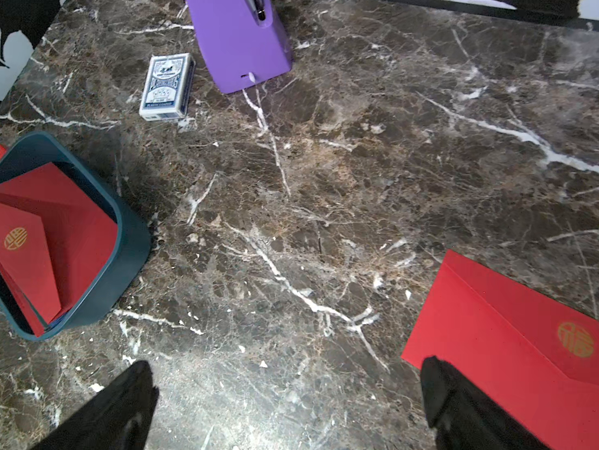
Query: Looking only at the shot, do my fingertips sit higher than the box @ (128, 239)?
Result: no
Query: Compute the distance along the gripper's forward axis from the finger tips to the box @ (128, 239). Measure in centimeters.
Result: 20.1 cm
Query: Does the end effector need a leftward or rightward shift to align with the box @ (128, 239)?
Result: left
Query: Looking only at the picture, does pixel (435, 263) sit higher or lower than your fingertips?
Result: higher
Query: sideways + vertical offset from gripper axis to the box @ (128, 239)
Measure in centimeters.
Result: 18.2 cm to the left / 7.3 cm down
